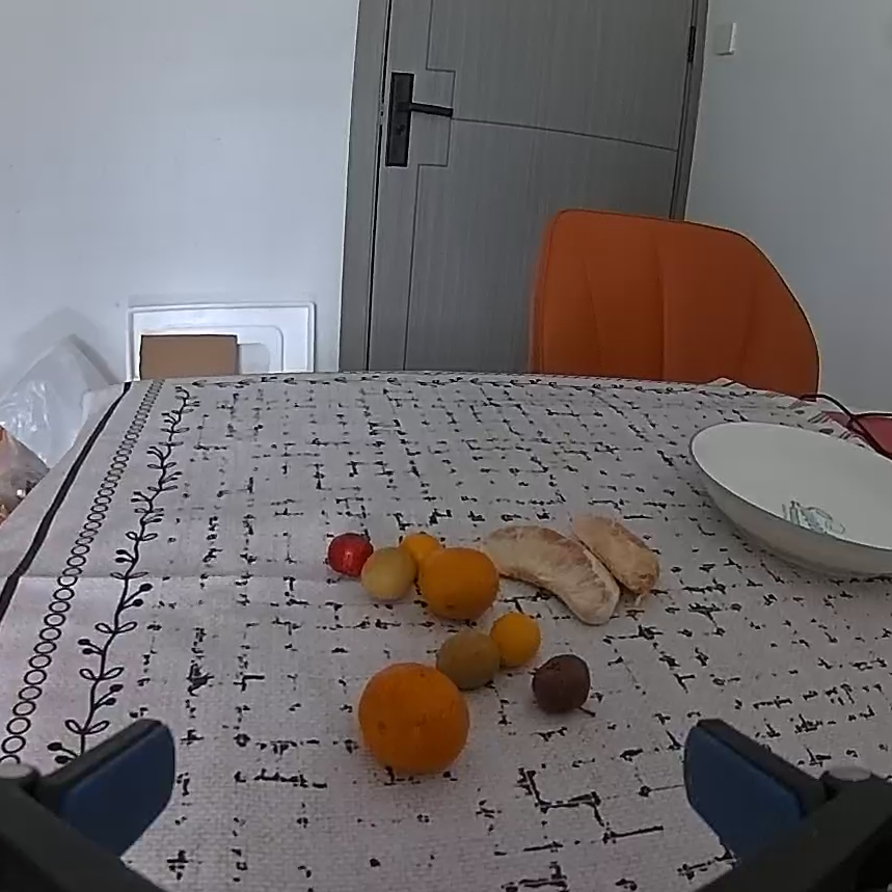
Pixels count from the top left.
**Question:** Let's figure out how wide the small orange fruit at column 415, row 718 is. Use cm. Round it.
**Answer:** about 4cm

**Question:** Range to the yellow-green fruit at column 467, row 656 in cm? Round it.
**Answer:** about 33cm

**Question:** Compute the depth of the small orange fruit at column 415, row 718 in camera coordinates. Use cm. Round it.
**Answer:** about 28cm

**Question:** What's the 3D distance the yellow-green fruit at column 467, row 656 to the red fruit at column 351, row 548 in cm? Round it.
**Answer:** about 10cm

